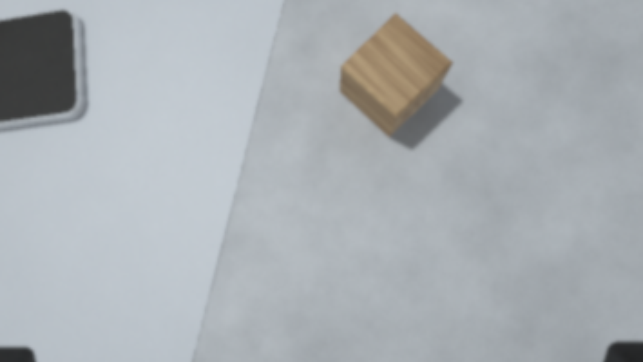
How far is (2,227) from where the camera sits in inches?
11.70

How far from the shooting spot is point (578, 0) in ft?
1.045

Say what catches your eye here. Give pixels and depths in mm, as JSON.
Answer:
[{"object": "cube", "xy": [393, 75], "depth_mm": 271}]

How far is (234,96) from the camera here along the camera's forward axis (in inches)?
12.22

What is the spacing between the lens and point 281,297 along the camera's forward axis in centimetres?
28.9

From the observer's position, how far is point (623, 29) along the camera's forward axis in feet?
1.033

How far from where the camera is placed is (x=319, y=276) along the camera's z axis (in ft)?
0.953

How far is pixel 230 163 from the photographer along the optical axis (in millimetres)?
303

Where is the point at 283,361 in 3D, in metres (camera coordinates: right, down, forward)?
(-0.022, 0.099, 0.282)

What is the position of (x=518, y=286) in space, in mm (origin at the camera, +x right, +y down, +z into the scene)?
(103, 57, 289)

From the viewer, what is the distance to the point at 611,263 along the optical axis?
0.291 meters
